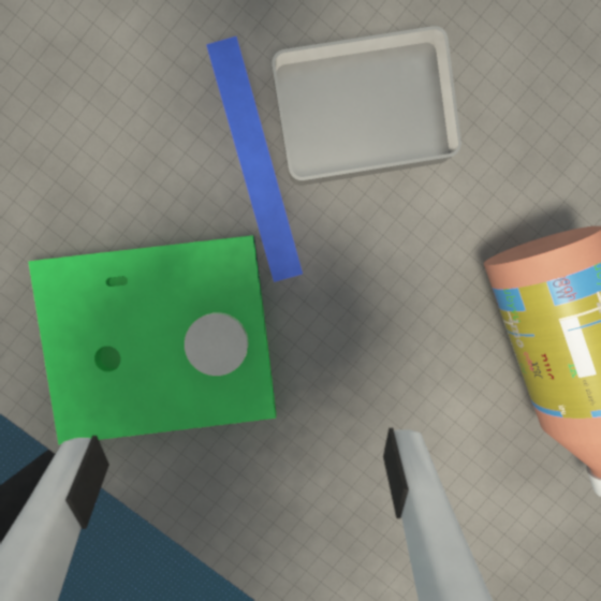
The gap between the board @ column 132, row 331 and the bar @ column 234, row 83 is 0.2 inches.
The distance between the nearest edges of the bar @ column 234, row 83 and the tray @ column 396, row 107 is 0.4 inches.
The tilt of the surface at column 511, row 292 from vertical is 20 deg.
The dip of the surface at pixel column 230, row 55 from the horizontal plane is 0 deg.
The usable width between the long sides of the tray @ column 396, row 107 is 2.9 inches.
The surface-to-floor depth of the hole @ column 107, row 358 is 0.3 inches.
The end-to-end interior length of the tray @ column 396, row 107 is 4.1 inches.
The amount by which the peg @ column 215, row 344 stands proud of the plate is 0.3 inches.
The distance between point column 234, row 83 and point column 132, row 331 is 6.4 inches.
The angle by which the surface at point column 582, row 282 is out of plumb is 85 deg.
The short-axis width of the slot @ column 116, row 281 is 0.2 inches.
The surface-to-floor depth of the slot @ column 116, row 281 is 0.2 inches.
